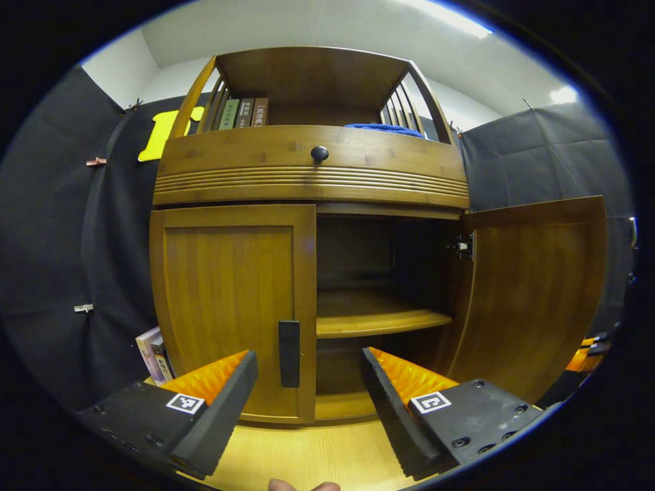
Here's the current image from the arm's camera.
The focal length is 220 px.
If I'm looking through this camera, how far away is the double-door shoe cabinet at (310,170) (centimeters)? 31.8 centimeters from the camera.
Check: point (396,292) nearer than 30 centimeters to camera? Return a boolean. False
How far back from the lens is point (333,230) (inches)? About 27.1 inches.
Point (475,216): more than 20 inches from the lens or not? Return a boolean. False
